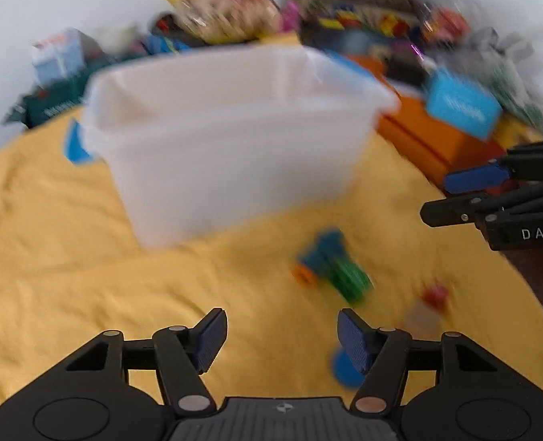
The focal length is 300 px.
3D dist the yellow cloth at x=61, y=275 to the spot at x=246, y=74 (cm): 30.5
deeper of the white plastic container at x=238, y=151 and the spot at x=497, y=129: spot at x=497, y=129
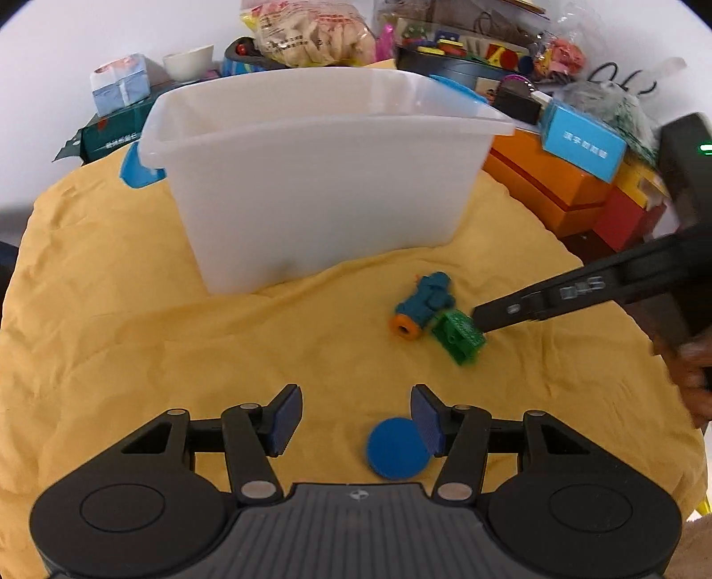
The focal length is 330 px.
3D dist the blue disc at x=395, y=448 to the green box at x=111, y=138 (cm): 58.9
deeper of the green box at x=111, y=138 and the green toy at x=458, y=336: green box
